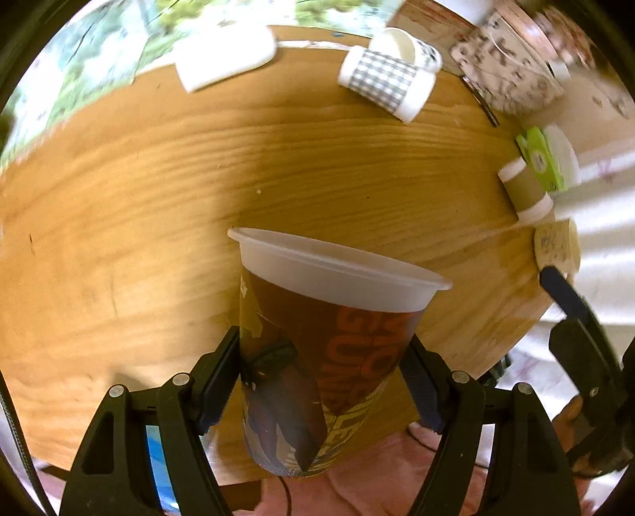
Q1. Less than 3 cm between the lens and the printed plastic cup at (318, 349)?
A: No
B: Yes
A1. A

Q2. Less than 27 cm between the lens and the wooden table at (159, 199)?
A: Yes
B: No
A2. A

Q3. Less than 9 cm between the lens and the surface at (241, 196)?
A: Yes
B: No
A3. B

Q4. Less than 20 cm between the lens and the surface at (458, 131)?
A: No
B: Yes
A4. A

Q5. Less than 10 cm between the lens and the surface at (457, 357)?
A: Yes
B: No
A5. B

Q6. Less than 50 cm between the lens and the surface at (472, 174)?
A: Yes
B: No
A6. A

